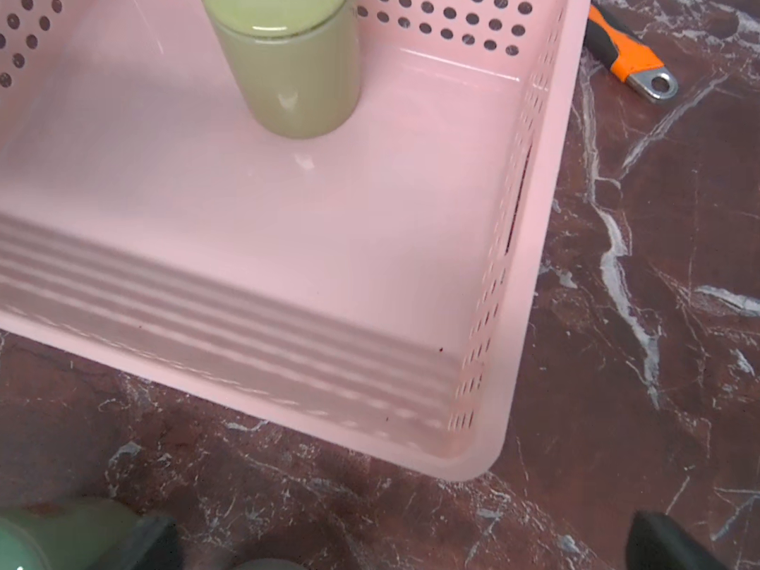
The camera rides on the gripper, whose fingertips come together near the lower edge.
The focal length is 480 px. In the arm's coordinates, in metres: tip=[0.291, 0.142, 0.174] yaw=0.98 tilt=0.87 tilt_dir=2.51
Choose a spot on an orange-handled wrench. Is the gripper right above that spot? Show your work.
Orange-handled wrench: at (633, 63)
Spot straight below the gripper: (391, 505)
Error right in the image ≈ 0.161 m
Error up in the image ≈ 0.257 m
Image right, in the arm's axes = (cos(yaw), sin(yaw)) = (cos(0.98), sin(0.98)) = (0.557, 0.830)
Image up, in the arm's axes = (-sin(yaw), cos(yaw)) = (-0.830, 0.557)
Move = error right × image right + error up × image up = 0.161 × (0.557, 0.830) + 0.257 × (-0.830, 0.557) = (-0.124, 0.277) m
New position = tip + move = (0.291, 0.142) + (-0.124, 0.277) = (0.167, 0.419) m
Distance to move = √((-0.124)² + 0.277²) = 0.303 m
Lined up (within 0.02 m)? 0.303 ≥ 0.02, so no
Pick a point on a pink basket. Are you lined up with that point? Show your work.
Pink basket: at (21, 159)
Spot straight below the gripper: (391, 505)
Error right in the image ≈ -0.237 m
Error up in the image ≈ 0.184 m
Image right, in the arm's axes = (cos(yaw), sin(yaw)) = (cos(0.98), sin(0.98)) = (0.557, 0.830)
Image up, in the arm's axes = (-sin(yaw), cos(yaw)) = (-0.830, 0.557)
Move = error right × image right + error up × image up = -0.237 × (0.557, 0.830) + 0.184 × (-0.830, 0.557) = (-0.285, -0.094) m
New position = tip + move = (0.291, 0.142) + (-0.285, -0.094) = (0.006, 0.048) m
Distance to move = √((-0.285)² + (-0.094)²) = 0.300 m
Lined up (within 0.02 m)? 0.300 ≥ 0.02, so no
